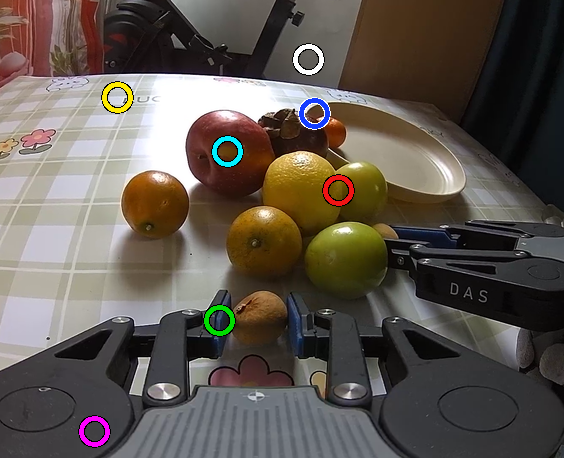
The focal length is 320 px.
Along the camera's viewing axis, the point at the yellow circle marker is 35 cm out.
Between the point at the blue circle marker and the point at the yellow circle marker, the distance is 25 cm.
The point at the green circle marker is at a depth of 11 cm.
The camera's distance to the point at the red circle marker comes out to 21 cm.
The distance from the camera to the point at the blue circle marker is 35 cm.
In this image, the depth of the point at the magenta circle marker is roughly 4 cm.
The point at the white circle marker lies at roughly 125 cm from the camera.
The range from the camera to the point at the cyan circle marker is 21 cm.
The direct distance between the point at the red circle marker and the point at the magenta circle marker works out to 19 cm.
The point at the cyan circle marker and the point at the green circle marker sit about 13 cm from each other.
